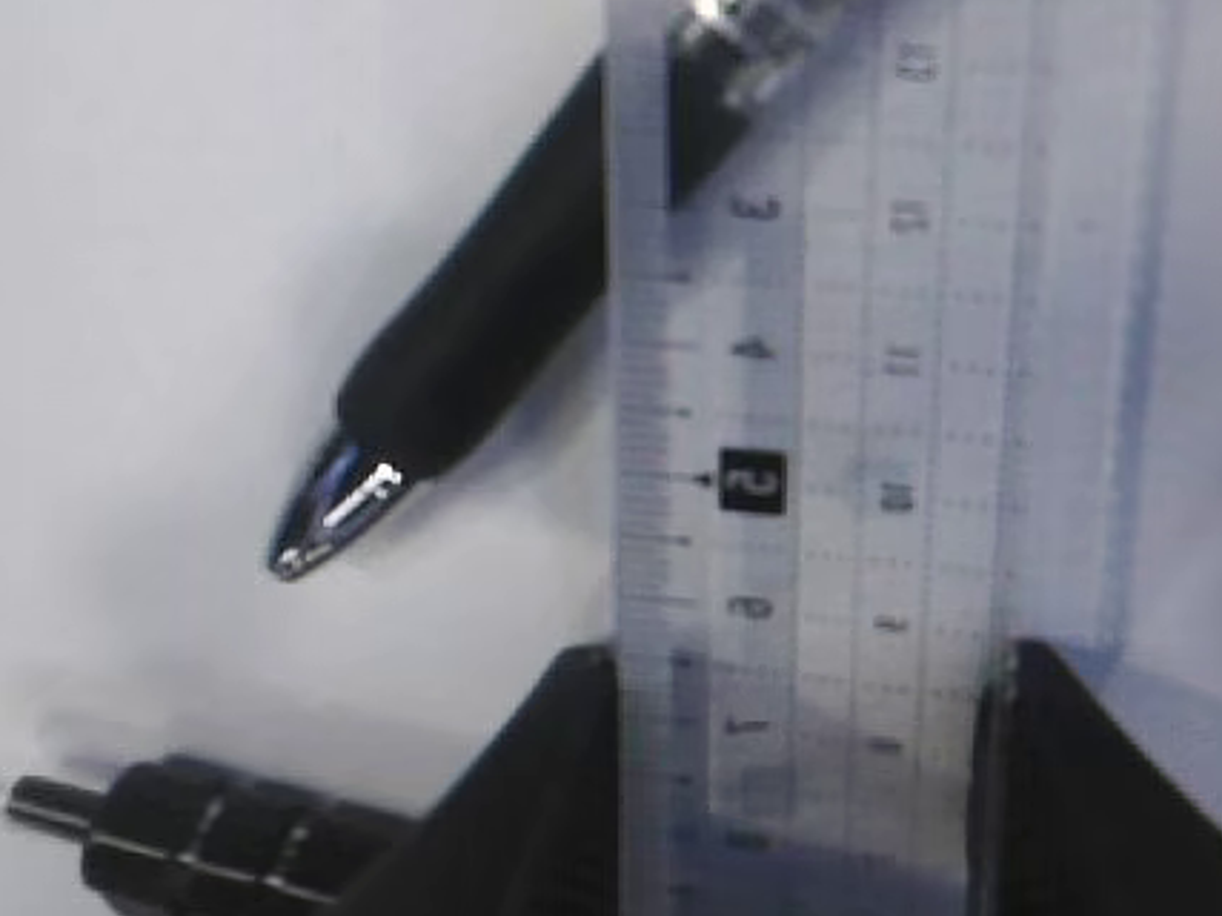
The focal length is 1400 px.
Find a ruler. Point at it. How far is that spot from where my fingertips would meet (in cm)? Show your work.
Where the fingertips would meet: at (796, 685), depth ≈ 12.1 cm
Ruler: at (882, 333), depth ≈ 10.0 cm
Ahead = object depth − fingertip depth = 10.0 − 12.1 = -2.1 cm
Right of the fingertips ≈ 0.6 cm
Down from the fingertips ≈ -3.0 cm
Distance = √(ahead² + right² + down²) = √((-2.1)² + 0.6² + (-3.0)²) = 3.7 cm
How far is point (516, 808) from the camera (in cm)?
8.8
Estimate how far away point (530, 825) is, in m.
0.087
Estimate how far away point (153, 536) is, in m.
0.120
